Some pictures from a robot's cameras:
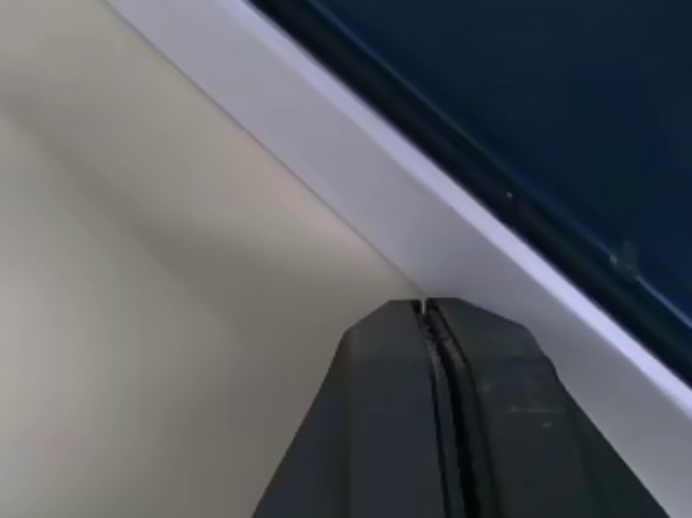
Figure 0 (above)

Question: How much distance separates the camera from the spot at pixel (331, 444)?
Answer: About 71 mm

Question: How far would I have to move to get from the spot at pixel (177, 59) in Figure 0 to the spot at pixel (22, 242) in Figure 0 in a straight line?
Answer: About 28 mm

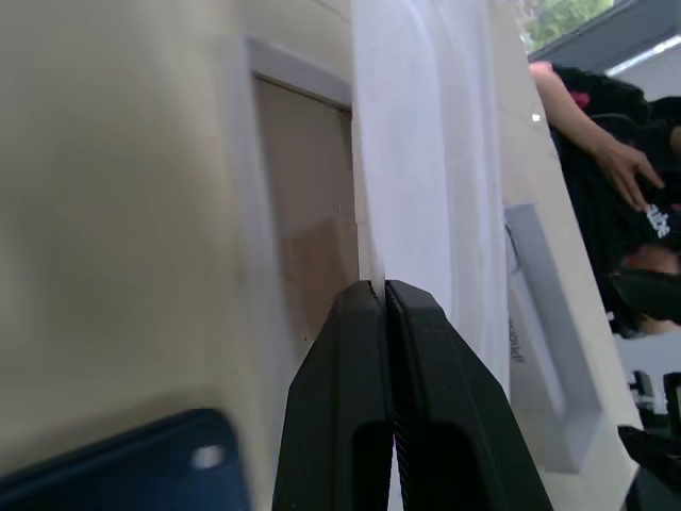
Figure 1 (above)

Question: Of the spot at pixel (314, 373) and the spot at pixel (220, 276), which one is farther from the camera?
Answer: The spot at pixel (220, 276)

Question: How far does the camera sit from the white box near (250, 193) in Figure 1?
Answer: About 166 mm

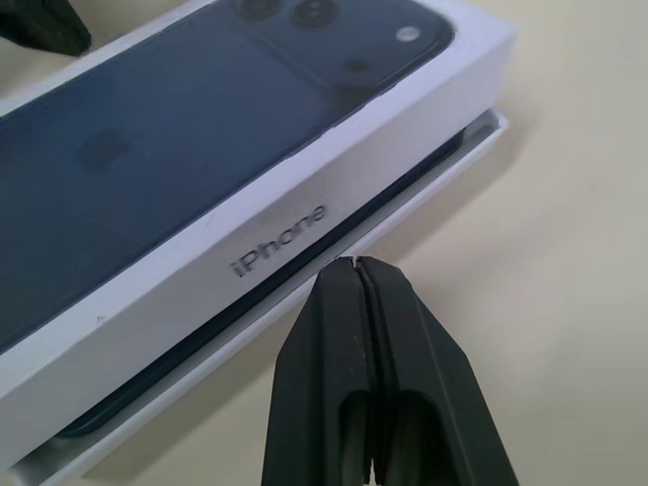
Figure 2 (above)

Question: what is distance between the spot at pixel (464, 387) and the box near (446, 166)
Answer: About 77 mm

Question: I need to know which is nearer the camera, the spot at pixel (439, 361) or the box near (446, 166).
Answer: The spot at pixel (439, 361)

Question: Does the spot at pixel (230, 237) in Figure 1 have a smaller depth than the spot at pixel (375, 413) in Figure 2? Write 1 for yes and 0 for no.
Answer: 0

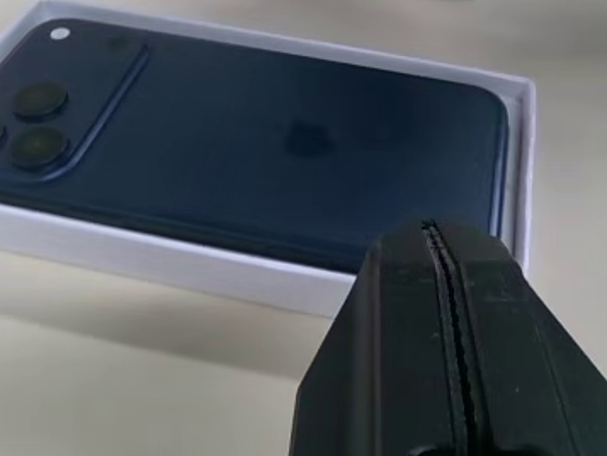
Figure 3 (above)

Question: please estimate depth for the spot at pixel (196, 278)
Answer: About 179 mm

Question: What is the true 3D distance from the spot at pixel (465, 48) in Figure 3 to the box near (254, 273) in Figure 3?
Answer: About 135 mm

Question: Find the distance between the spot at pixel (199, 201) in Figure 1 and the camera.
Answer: About 151 mm

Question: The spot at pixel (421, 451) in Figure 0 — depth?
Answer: About 67 mm

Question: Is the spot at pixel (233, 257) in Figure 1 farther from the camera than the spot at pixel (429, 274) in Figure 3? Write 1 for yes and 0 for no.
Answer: 1

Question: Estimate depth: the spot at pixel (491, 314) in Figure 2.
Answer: About 119 mm

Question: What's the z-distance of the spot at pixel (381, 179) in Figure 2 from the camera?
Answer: About 107 mm

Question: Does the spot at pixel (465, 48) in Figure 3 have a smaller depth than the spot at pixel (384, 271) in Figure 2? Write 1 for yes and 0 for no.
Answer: 0

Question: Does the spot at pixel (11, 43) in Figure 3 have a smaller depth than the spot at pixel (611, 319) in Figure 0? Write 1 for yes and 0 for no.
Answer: 0

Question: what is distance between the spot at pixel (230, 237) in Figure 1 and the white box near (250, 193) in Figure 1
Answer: About 22 mm

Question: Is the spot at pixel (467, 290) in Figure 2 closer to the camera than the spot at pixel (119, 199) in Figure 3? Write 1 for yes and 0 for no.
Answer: 1

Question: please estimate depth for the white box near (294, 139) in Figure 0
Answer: About 103 mm

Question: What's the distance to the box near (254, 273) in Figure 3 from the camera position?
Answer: About 173 mm

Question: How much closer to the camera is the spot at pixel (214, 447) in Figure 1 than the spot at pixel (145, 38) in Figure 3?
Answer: 92 mm

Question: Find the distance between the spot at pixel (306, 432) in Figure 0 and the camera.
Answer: About 73 mm

